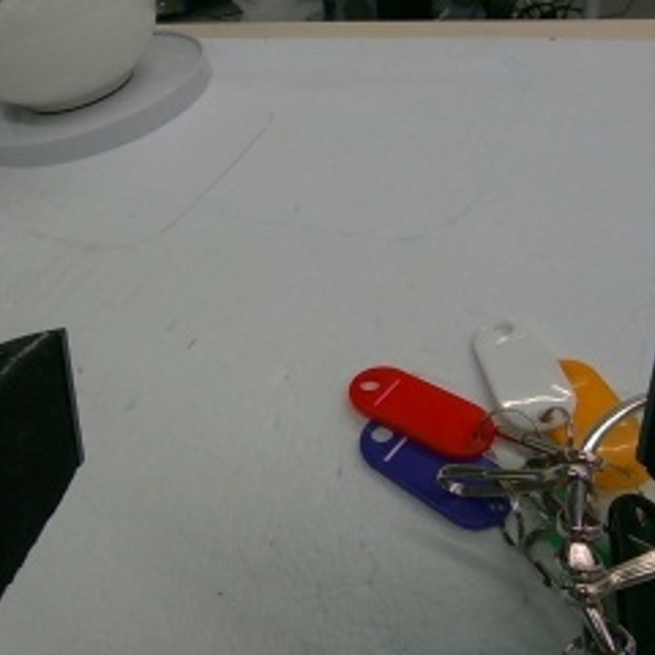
The white tag seen at column 533, row 397 — depth? Report lengths in inches. Just the number.
Answer: 6.8
Hey, how wide's the white tag seen at column 533, row 397? Report lengths in inches. Just the number.
Answer: 0.9
